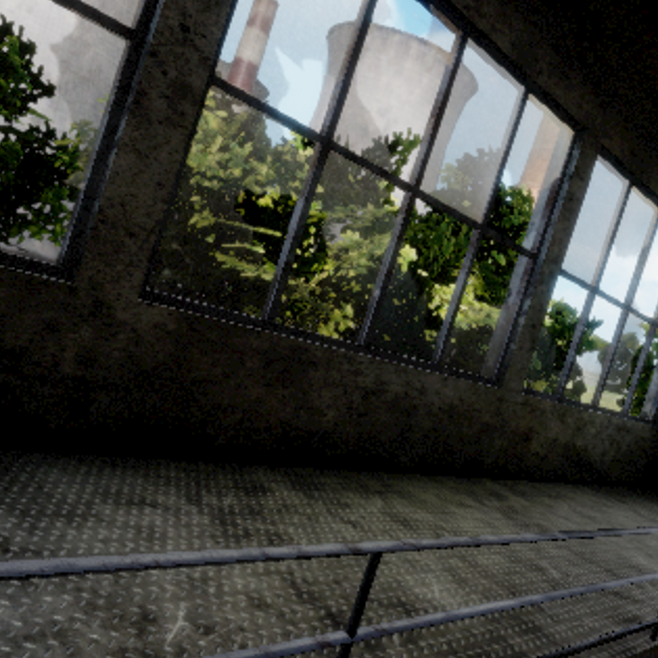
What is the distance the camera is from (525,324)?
6328 millimetres

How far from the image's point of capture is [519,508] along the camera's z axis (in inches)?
225

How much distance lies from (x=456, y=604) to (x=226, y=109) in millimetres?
10484

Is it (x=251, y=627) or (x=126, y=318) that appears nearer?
(x=251, y=627)

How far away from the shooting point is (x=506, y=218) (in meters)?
19.9

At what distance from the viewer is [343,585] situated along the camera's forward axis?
10.3 ft

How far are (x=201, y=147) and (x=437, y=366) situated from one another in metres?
6.18

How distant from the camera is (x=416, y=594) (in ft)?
10.8

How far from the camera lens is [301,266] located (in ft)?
35.6

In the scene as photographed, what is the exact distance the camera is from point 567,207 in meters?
6.30

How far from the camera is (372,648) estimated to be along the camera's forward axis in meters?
2.64

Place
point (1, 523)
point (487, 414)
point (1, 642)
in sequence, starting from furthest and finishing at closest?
point (487, 414), point (1, 523), point (1, 642)

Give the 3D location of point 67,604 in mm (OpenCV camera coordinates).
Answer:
(-871, 940, 2403)

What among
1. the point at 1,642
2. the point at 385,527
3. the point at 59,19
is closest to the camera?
the point at 1,642

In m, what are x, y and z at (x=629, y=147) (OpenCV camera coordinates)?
(3.21, -1.93, 6.76)

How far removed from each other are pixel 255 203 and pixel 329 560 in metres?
8.01

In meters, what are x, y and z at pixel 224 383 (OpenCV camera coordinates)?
(-0.64, 0.35, 4.37)

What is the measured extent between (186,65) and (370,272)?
8.04 m

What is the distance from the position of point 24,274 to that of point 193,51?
57.9 inches

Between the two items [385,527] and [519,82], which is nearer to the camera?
[385,527]

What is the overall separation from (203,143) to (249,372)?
702 centimetres

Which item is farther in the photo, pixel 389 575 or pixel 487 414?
pixel 487 414

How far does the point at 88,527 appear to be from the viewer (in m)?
3.04
